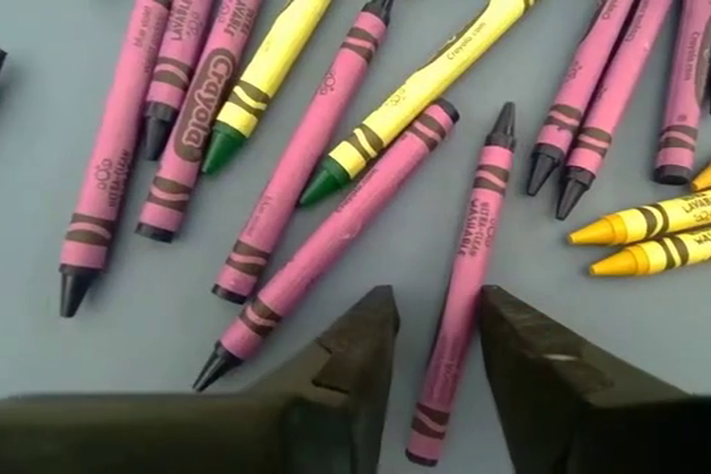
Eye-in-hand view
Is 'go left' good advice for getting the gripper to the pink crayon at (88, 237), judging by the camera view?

Yes.

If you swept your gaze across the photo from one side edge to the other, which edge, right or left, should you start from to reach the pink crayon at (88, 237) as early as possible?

Left.

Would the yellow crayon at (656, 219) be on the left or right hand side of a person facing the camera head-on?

Left.

